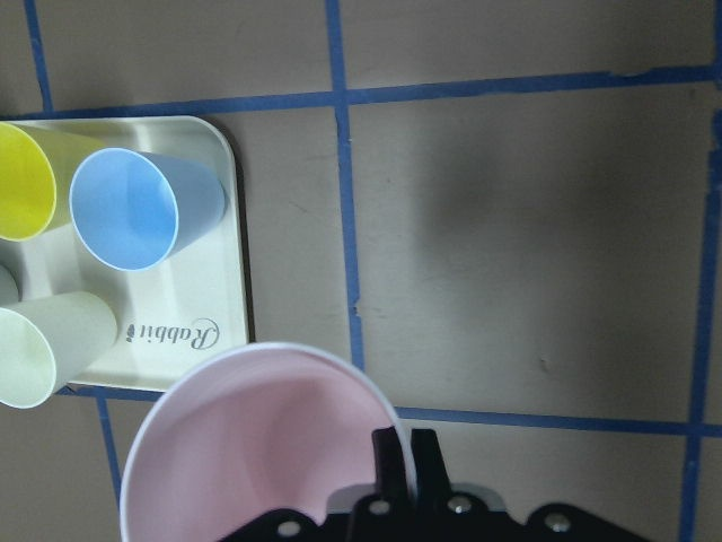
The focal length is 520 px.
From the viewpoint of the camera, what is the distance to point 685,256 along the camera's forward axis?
346 mm

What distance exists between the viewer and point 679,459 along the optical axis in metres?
0.380

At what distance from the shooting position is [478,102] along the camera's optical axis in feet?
1.145

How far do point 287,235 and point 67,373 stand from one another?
0.189 m

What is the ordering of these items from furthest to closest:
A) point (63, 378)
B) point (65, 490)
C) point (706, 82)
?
point (65, 490)
point (63, 378)
point (706, 82)

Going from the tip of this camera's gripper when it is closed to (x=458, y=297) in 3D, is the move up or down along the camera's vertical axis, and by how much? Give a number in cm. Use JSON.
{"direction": "up", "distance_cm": 4.0}

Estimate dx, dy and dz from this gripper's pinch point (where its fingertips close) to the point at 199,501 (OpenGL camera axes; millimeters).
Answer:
(-71, -23, -25)

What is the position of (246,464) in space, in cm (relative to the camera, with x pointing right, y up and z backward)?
(-4.7, -7.6, -20.7)

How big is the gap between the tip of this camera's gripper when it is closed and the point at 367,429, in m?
0.049

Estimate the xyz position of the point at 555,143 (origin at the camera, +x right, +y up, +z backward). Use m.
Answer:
(0.126, 0.085, -0.346)

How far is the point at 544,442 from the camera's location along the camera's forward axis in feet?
1.307

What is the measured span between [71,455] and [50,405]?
53mm

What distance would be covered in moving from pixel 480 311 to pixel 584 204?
102mm

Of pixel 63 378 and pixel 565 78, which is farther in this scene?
pixel 63 378

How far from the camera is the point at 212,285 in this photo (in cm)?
41.9

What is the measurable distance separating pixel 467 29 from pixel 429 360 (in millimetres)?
234

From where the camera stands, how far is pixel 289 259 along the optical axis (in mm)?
404

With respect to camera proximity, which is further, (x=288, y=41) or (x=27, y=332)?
(x=27, y=332)

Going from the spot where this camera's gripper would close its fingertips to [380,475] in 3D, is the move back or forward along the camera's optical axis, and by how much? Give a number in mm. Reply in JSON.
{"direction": "back", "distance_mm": 31}

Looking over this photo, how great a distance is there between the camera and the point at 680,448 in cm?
37.8

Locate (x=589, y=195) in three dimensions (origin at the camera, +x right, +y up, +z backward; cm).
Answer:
(15.0, 5.2, -34.9)

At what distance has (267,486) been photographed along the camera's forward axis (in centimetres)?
21.4

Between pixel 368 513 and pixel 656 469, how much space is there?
1.186ft

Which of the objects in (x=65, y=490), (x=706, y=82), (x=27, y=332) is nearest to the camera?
(x=706, y=82)

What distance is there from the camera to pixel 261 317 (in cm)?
42.1

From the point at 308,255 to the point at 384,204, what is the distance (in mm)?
71

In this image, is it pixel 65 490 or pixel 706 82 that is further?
pixel 65 490
